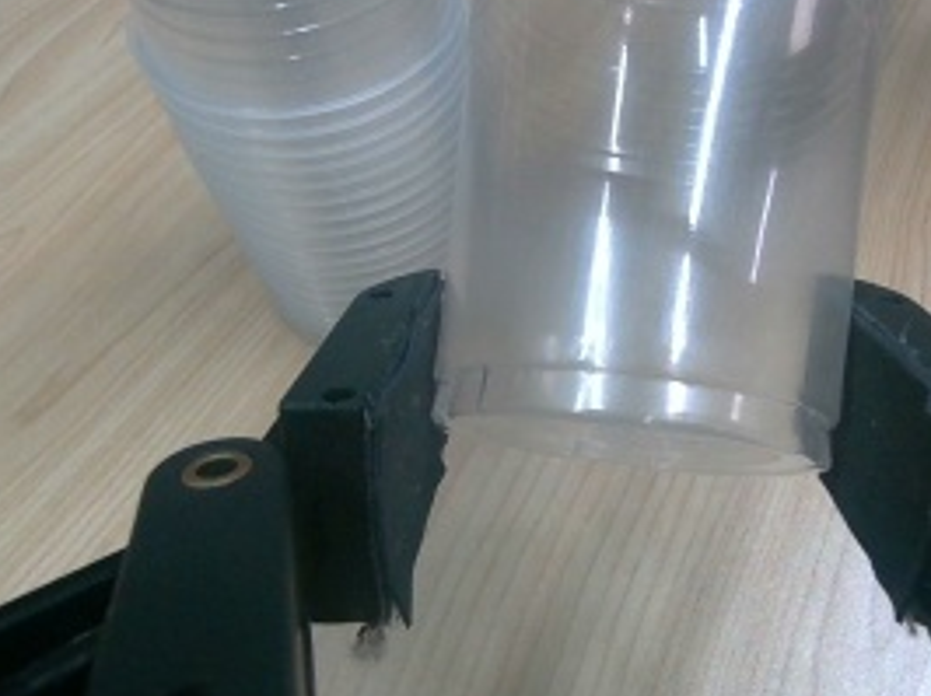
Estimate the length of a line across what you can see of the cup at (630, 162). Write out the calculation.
True size ≈ 4.4 cm
Opposite edges: (473, 146), (860, 186)
Size in the image = √((860 - 473)² + (186 - 146)²) = 389 px
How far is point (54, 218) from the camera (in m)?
0.251
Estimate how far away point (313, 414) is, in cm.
7.2
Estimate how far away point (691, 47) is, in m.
0.078
